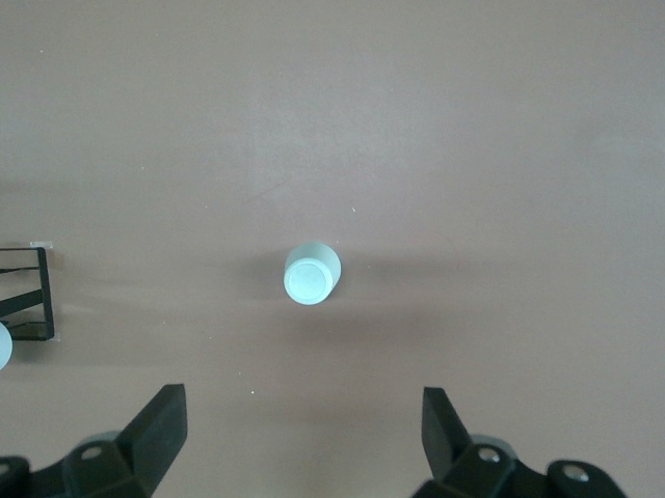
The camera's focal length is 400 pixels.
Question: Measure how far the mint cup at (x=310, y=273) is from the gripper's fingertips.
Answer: About 30.1 centimetres.

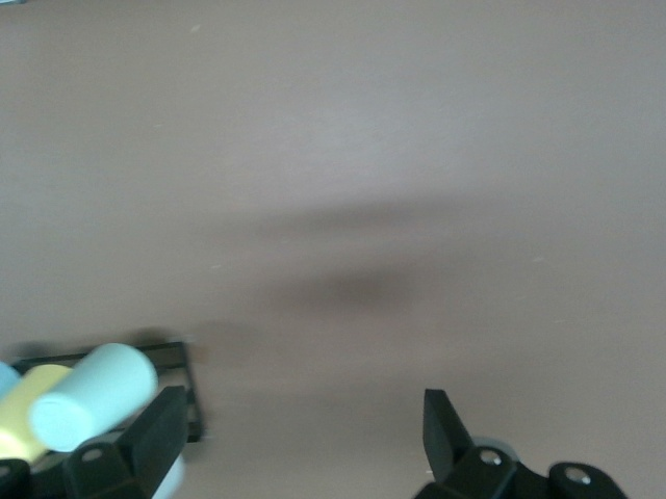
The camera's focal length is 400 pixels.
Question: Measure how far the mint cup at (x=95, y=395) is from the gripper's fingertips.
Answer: About 28.6 centimetres.

